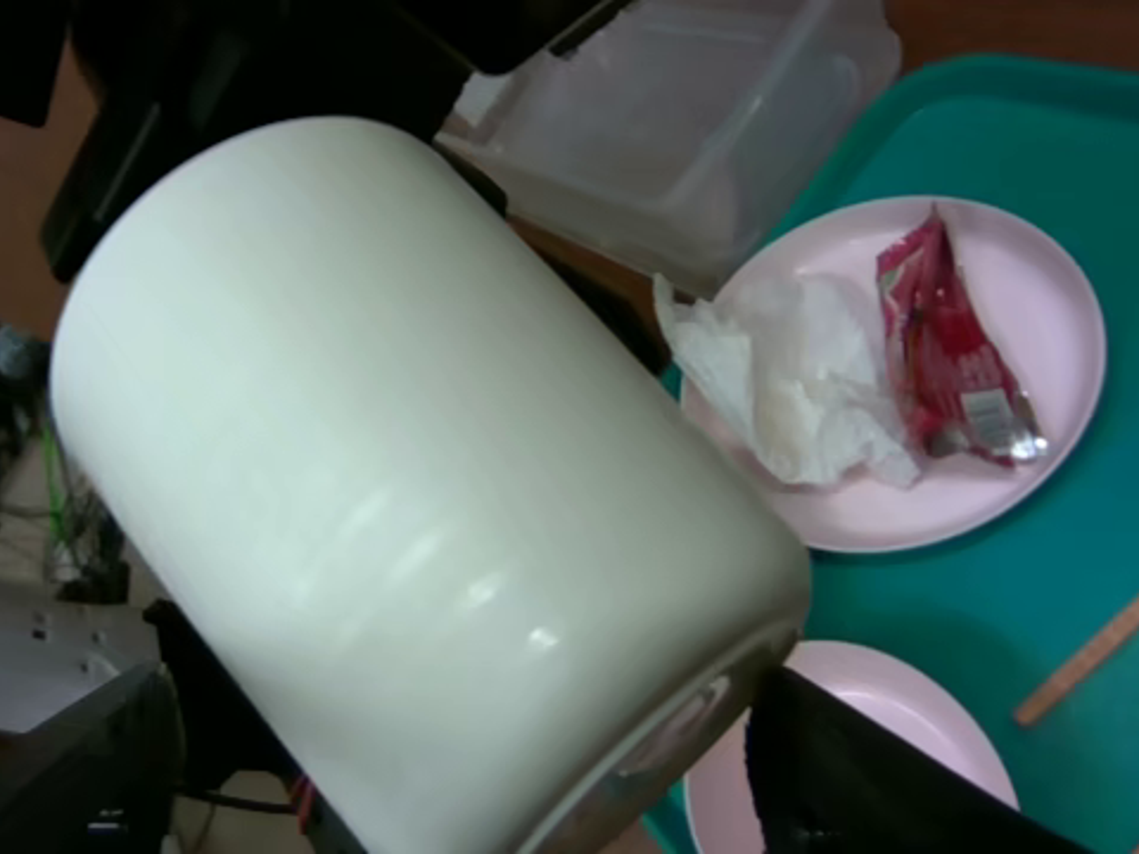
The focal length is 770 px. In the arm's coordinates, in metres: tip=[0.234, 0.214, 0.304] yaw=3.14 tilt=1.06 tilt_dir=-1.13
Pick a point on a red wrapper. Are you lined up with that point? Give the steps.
Red wrapper: pixel (966, 406)
Where the gripper would land if it went straight down: (917, 791)
Gap right in the picture ≈ 0.058 m
Gap up in the picture ≈ 0.155 m
Picture right, in the arm's axes = (cos(yaw), sin(yaw)) = (cos(3.14), sin(3.14)) = (-1.000, 0.002)
Picture up, in the arm's axes = (-sin(yaw), cos(yaw)) = (-0.002, -1.000)
Move = gap right * picture right + gap up * picture up = 0.058 * (-1.000, 0.002) + 0.155 * (-0.002, -1.000) = (-0.058, -0.155) m
Target = tip + move = (0.234, 0.214) + (-0.058, -0.155) = (0.176, 0.059) m
Length of the move = sqrt((-0.058)^2 + (-0.155)^2) = 0.165 m
Lined up (within 0.02 m)? 0.165 >= 0.02, so no
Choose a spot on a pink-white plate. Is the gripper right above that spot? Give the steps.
Pink-white plate: pixel (860, 513)
Where the gripper would land if it went straight down: (917, 791)
Gap right in the picture ≈ 0.004 m
Gap up in the picture ≈ 0.119 m
Picture right, in the arm's axes = (cos(yaw), sin(yaw)) = (cos(3.14), sin(3.14)) = (-1.000, 0.002)
Picture up, in the arm's axes = (-sin(yaw), cos(yaw)) = (-0.002, -1.000)
Move = gap right * picture right + gap up * picture up = 0.004 * (-1.000, 0.002) + 0.119 * (-0.002, -1.000) = (-0.004, -0.119) m
Target = tip + move = (0.234, 0.214) + (-0.004, -0.119) = (0.230, 0.095) m
Length of the move = sqrt((-0.004)^2 + (-0.119)^2) = 0.119 m
Lined up (within 0.02 m)? 0.119 >= 0.02, so no
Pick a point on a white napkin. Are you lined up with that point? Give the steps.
White napkin: pixel (777, 345)
Where the gripper would land if it went straight down: (917, 791)
Gap right in the picture ≈ -0.015 m
Gap up in the picture ≈ 0.218 m
Picture right, in the arm's axes = (cos(yaw), sin(yaw)) = (cos(3.14), sin(3.14)) = (-1.000, 0.002)
Picture up, in the arm's axes = (-sin(yaw), cos(yaw)) = (-0.002, -1.000)
Move = gap right * picture right + gap up * picture up = -0.015 * (-1.000, 0.002) + 0.218 * (-0.002, -1.000) = (0.015, -0.218) m
Target = tip + move = (0.234, 0.214) + (0.015, -0.218) = (0.249, -0.004) m
Length of the move = sqrt(0.015^2 + (-0.218)^2) = 0.219 m
Lined up (within 0.02 m)? 0.219 >= 0.02, so no
